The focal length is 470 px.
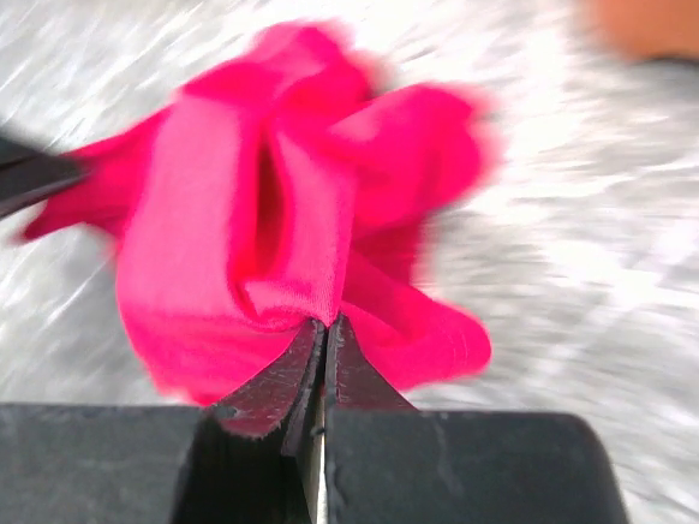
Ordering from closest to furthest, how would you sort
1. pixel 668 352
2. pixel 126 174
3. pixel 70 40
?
pixel 668 352, pixel 126 174, pixel 70 40

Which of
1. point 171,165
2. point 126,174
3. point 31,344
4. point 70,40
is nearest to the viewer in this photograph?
point 171,165

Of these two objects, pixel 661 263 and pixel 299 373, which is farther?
pixel 661 263

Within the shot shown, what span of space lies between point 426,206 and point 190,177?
0.478 feet

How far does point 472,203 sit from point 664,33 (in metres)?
0.142

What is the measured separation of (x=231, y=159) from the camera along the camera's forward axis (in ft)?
0.706

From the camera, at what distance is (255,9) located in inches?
15.76

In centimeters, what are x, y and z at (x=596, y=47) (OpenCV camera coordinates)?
(16.6, -14.4, 31.8)

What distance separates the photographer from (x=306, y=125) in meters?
0.239

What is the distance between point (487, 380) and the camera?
28.4 centimetres

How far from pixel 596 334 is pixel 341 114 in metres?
0.198

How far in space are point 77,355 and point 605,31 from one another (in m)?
0.444

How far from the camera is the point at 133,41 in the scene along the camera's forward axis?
427 mm

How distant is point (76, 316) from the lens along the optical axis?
0.370 meters

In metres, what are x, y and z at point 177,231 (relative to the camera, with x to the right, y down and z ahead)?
(-0.081, -0.014, 0.222)

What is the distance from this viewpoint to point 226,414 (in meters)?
0.073

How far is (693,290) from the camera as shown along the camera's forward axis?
26.9cm

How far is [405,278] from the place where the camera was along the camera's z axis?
0.999 feet

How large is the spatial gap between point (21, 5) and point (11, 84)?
9.3 cm

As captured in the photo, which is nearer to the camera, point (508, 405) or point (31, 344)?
point (508, 405)

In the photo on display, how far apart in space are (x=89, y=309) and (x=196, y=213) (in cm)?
21.0

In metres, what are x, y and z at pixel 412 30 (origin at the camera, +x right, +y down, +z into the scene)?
(0.047, -0.174, 0.357)

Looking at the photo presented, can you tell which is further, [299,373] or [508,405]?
[508,405]
